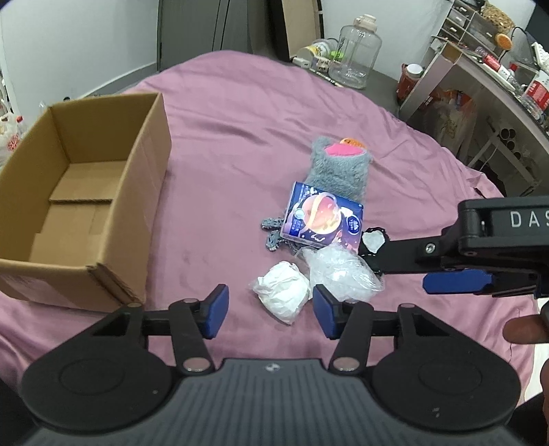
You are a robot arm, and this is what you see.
how far away is the pink sheet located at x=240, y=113 from the white wad located at x=282, y=294
(A) 12in
(B) 18in
(A) 12in
what is distance of the pink sheet to the camera
(A) 7in
(B) 30in
(C) 14in
(C) 14in
From the camera, how far is the open cardboard box?
(A) 2in
(B) 3in
(C) 9in
(D) 5in
(C) 9in
The white wad is how far from the camera?
(A) 3in
(B) 13in
(C) 8in
(D) 4in
(C) 8in
